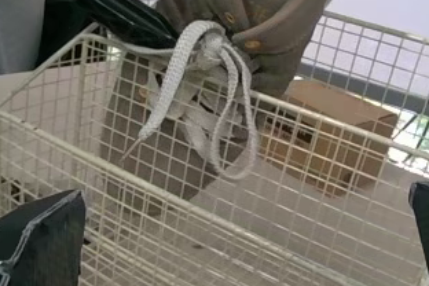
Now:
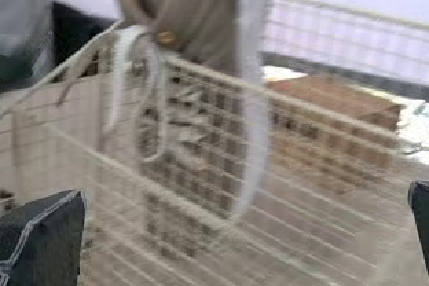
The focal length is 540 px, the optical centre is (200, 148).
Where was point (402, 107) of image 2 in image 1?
[396, 117]
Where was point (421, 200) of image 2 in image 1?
on the gripper
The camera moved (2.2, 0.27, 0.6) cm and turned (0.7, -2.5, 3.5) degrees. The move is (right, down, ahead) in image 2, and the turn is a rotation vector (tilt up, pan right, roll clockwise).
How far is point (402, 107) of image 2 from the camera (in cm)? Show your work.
In image 1: (396, 117)
Lens distortion: small
Corrected for the turn = (396, 117) rotated by (-0.7, 2.5, -3.5) degrees = (421, 110)
Parallax in x = 421 - 402 = 19 px
Pixels from centre = 421 - 200 = 221 px
Depth = (focal length · move right - pixels from centre · move ahead) / parallax = (540 · 2.2 - 221 · 0.6) / 19 = (1188 - 132.6) / 19 = 1055.4 / 19 = 55.5 cm
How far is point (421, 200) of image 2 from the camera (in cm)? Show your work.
In image 1: it moves with the camera, so can't triangulate
Depth by eye ≈ 9.8 cm
